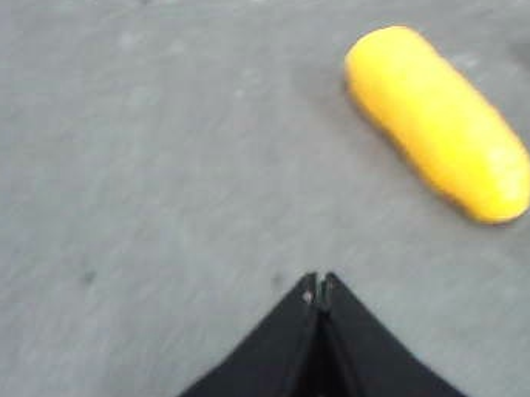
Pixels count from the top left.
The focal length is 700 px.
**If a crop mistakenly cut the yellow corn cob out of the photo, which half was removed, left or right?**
Right

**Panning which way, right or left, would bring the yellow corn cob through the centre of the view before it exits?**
Right

